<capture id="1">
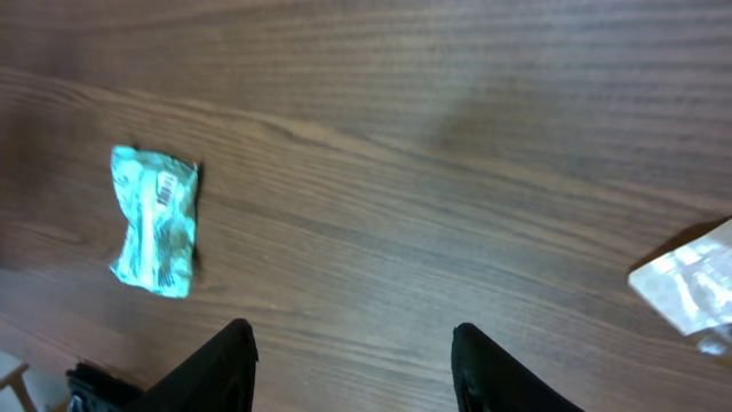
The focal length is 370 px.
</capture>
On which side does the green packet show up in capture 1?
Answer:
left
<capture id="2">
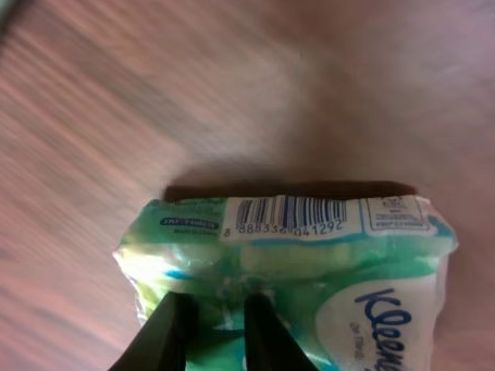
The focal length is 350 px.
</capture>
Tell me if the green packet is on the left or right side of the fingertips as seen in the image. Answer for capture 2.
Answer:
right
